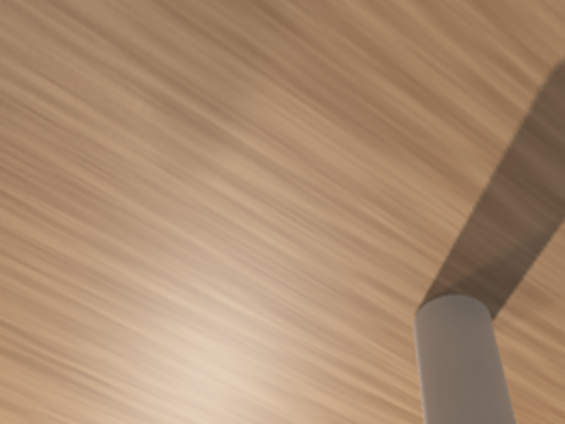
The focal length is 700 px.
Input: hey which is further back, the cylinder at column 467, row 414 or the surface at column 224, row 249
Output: the surface at column 224, row 249
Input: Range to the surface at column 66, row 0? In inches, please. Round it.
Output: 6 inches
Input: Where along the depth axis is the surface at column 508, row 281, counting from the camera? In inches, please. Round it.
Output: 8 inches
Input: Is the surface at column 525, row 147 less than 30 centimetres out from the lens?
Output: yes
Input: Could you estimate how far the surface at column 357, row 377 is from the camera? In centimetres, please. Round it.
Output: 22 centimetres
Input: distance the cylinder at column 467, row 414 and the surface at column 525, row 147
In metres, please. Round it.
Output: 0.07 metres
